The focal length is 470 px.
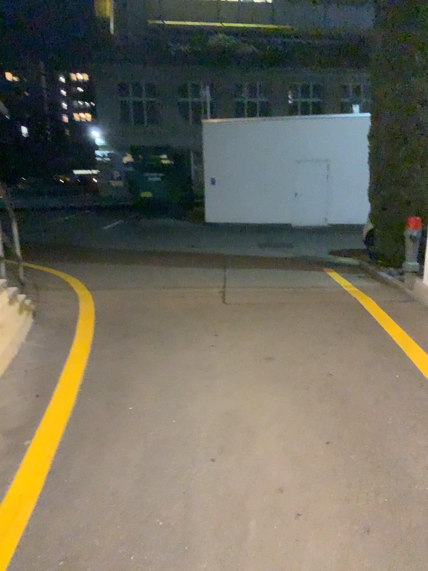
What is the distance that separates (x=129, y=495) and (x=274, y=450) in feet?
2.57

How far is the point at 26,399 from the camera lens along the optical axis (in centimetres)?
312

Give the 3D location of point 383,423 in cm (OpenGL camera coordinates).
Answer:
(98, -84, -273)

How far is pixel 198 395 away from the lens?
3.15 m

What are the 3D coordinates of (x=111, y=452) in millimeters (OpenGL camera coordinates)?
(-539, -920, -2506)

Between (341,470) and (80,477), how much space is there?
1.28m

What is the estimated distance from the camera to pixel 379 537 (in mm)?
1906

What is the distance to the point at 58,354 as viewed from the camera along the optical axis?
12.7 feet

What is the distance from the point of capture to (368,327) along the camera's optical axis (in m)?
4.39

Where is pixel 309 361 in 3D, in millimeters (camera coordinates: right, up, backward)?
(749, -636, -3660)

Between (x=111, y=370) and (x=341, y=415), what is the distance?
5.58 ft

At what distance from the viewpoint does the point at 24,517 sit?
2.04 m

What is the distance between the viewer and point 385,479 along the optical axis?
2246 mm

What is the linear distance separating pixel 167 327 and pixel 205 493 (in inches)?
96.2

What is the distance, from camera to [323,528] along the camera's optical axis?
1952mm

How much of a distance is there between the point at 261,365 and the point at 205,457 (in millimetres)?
1252

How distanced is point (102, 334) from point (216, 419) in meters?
1.86

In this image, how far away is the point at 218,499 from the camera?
2.13 m
